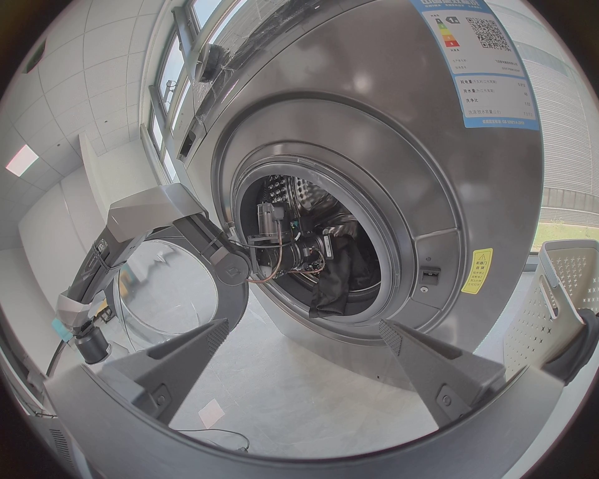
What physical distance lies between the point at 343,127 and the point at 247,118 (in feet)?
0.416

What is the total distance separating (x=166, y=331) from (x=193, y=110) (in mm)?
571

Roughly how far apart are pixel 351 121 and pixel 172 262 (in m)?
0.443

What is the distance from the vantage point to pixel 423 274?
14.7 cm

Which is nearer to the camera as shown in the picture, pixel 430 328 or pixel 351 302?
pixel 430 328

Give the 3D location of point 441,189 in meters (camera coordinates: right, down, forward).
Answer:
(0.110, -0.039, 0.098)

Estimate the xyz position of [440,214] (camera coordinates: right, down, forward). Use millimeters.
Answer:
(118, -21, 109)

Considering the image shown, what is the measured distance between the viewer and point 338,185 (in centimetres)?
15.6

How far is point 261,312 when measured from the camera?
83.5 cm

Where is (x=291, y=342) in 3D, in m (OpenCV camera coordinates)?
(-0.035, 0.436, 0.610)

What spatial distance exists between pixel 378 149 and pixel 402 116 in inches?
1.32

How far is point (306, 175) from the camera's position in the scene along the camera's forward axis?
17.1cm

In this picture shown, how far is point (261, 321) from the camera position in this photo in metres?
0.771

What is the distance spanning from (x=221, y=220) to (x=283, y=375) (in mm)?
580

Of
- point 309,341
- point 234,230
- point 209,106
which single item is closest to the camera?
point 209,106

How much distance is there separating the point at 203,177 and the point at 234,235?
152mm

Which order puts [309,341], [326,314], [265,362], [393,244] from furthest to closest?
[265,362]
[309,341]
[326,314]
[393,244]

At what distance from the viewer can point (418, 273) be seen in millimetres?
151

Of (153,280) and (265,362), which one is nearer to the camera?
(153,280)

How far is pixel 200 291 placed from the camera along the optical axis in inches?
14.72

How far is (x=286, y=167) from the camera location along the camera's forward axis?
0.181m

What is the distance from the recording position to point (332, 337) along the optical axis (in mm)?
349

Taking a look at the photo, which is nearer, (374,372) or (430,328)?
(430,328)
